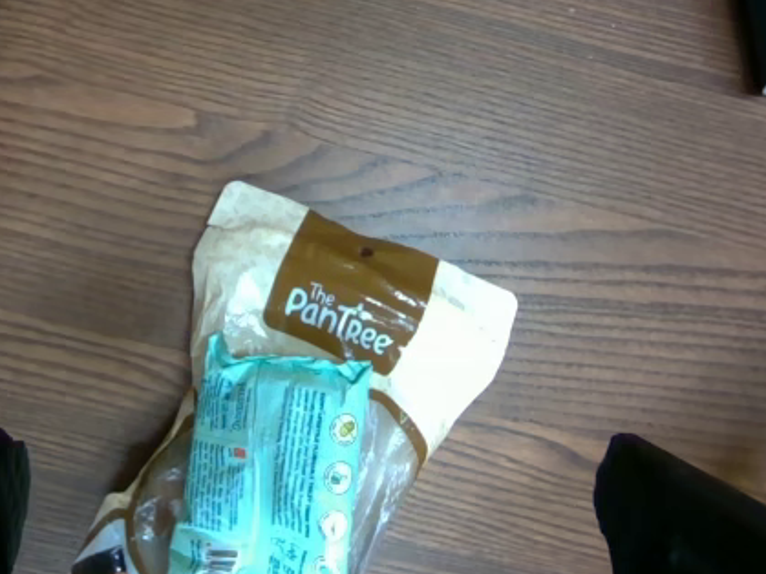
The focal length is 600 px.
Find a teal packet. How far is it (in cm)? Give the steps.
Pixel: (265, 525)
Edge pixels: (190, 456), (357, 476)
Apparent size = √((357 − 190)² + (476 − 456)²) = 168 px
Physical size ≈ 7.0 cm
Distance = focal length × physical size / apparent size = 600 × 7.0 / 168 = 25.0 cm
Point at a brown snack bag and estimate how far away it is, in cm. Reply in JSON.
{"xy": [313, 289], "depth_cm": 27.1}
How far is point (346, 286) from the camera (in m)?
0.27
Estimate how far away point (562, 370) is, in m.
0.31
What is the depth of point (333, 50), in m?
0.32
